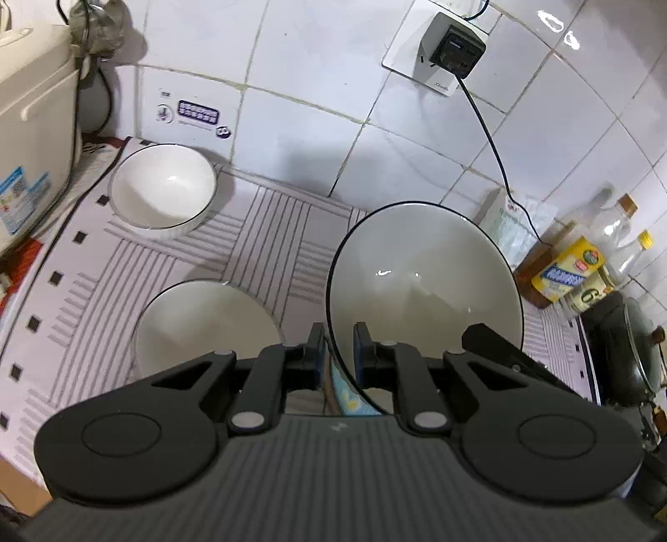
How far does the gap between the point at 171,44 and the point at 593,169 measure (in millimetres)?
585

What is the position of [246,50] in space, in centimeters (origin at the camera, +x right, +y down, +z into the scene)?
(-10.0, -22.7, 27.4)

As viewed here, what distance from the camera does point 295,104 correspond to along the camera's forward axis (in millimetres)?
327

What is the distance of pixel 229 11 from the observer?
0.769 feet

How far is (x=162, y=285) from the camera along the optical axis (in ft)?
0.892

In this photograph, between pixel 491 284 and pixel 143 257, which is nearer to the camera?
pixel 491 284

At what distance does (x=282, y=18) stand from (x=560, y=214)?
47.6cm

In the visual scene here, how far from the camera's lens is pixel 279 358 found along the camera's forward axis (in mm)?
90

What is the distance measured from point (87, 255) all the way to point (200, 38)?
0.266 meters

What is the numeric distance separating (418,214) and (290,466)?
0.470 ft

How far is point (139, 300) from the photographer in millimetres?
254

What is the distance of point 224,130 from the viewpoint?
1.172 ft

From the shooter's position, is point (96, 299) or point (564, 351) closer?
point (96, 299)

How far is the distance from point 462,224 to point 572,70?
0.290 meters

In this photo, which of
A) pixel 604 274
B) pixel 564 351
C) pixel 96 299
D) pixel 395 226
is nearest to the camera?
pixel 395 226

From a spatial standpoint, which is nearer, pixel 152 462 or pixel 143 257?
pixel 152 462

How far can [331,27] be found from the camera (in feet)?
0.827

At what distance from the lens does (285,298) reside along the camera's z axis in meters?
0.316

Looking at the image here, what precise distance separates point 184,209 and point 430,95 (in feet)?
1.001

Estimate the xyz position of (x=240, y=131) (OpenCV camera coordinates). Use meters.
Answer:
(-0.123, -0.161, 0.359)

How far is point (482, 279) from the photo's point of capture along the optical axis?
171 millimetres

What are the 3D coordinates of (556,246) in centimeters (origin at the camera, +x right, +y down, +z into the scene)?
(36.5, -2.1, 42.7)

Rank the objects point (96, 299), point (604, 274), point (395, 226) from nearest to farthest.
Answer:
1. point (395, 226)
2. point (96, 299)
3. point (604, 274)
